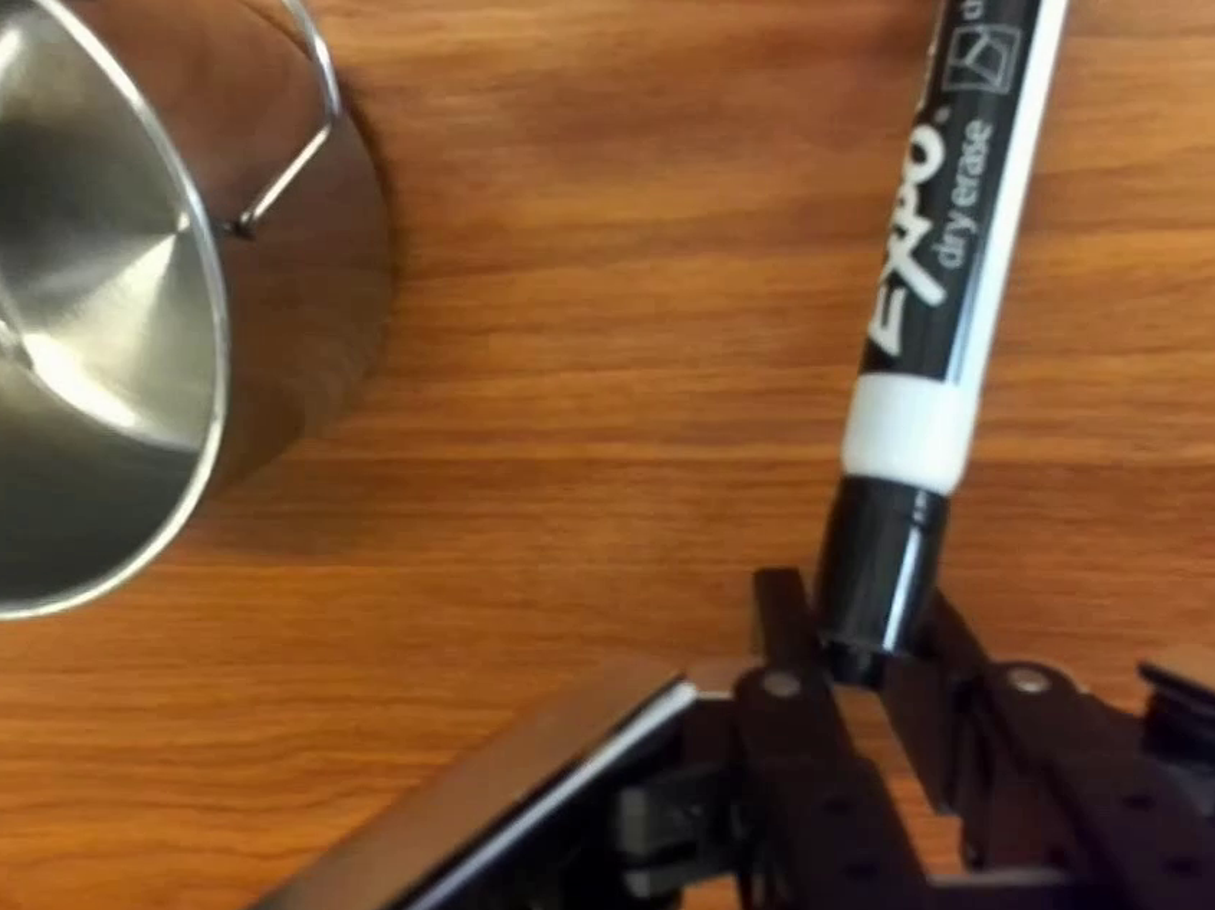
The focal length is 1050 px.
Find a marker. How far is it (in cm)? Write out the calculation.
Position in the image: (969, 153)
Edges: (869, 322), (990, 348)
Span in pixels = sqrt((990 - 869)^2 + (348 - 322)^2) = 124 px
True span: about 1.7 cm
Depth = focal length * true span / span in pixels = 1050 * 1.7 / 124 = 14.4 cm
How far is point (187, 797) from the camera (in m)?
0.258
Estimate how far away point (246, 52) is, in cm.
15.0
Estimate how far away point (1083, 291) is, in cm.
18.6
